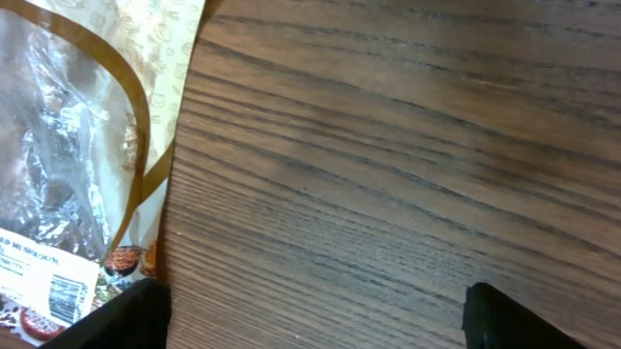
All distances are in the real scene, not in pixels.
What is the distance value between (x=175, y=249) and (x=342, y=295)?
0.246 ft

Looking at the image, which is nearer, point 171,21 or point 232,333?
point 171,21

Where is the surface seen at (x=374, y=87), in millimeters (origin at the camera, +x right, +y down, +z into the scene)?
(20, -27, 119)

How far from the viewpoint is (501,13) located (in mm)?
100

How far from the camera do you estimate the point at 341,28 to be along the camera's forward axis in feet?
0.379

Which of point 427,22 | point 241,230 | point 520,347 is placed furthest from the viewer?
point 241,230

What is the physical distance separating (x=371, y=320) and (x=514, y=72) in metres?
0.102

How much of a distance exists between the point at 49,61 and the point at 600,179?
0.185 meters

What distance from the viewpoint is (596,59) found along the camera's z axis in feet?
0.318

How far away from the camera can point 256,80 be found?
131 mm

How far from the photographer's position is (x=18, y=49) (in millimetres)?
145

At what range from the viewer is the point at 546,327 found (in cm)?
6.8

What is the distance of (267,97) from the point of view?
0.132 metres

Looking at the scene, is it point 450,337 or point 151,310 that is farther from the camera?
point 450,337

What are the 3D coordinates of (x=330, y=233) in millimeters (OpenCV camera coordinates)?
(7, 21, 144)

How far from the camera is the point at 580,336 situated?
0.412 ft

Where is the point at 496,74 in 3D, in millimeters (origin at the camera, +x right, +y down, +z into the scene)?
(52, -28, 106)

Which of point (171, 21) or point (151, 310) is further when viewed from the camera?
point (171, 21)

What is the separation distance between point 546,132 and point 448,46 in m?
0.037

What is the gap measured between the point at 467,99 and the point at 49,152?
15.2 centimetres

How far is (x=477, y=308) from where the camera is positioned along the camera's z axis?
3.48 inches

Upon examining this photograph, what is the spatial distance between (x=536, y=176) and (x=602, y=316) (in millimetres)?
52

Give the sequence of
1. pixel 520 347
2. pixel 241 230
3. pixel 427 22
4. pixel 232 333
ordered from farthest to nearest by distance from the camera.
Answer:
pixel 232 333, pixel 241 230, pixel 427 22, pixel 520 347
